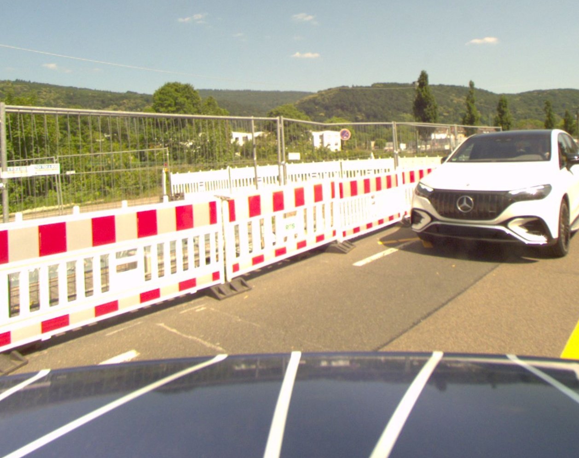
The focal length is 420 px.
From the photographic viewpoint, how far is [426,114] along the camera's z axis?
2455 centimetres

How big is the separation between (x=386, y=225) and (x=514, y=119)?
109ft

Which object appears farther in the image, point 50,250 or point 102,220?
point 102,220

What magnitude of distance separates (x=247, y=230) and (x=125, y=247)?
1484mm

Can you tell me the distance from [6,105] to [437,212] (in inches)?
719

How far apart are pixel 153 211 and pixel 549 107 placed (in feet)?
151

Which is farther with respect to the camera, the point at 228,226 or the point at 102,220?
the point at 102,220

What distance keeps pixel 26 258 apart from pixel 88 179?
18280mm

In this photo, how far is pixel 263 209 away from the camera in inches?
201

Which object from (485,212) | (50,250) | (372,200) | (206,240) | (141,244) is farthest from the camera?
(372,200)

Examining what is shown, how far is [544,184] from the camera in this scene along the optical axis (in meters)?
5.34

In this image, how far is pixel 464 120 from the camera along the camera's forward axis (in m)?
30.3

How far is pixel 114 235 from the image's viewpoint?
3758 millimetres

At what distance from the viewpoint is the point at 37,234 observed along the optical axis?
1224 cm

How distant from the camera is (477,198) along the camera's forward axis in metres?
5.50

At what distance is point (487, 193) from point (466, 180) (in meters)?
0.60

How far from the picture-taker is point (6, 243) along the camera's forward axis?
11835mm

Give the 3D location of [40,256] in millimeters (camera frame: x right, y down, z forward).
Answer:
(-1902, 184, 3355)

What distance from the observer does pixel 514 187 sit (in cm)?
538

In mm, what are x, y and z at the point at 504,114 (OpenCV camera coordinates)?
(18535, -9841, 34473)

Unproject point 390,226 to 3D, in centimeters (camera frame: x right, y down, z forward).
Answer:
(182, -8, 759)

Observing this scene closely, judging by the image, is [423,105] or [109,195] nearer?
[109,195]

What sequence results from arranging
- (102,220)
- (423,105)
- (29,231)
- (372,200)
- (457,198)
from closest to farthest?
(457,198)
(372,200)
(29,231)
(102,220)
(423,105)
